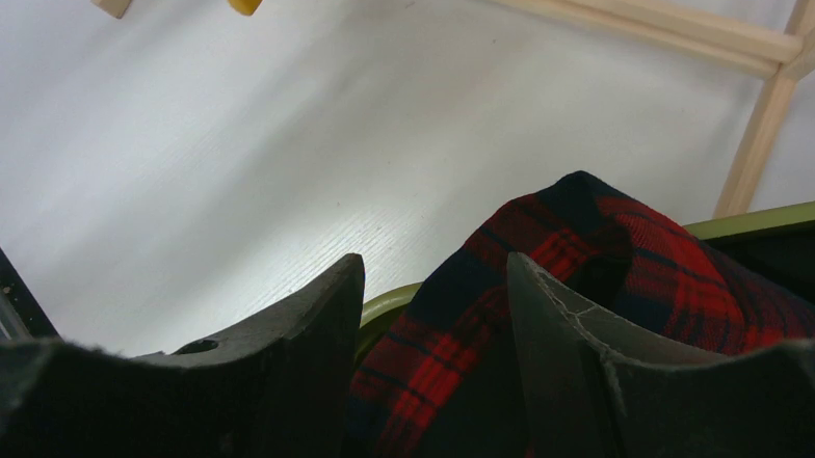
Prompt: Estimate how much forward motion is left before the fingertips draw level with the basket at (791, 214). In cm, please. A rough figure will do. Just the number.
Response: 5

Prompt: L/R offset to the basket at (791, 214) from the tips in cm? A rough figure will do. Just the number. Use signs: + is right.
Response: 17

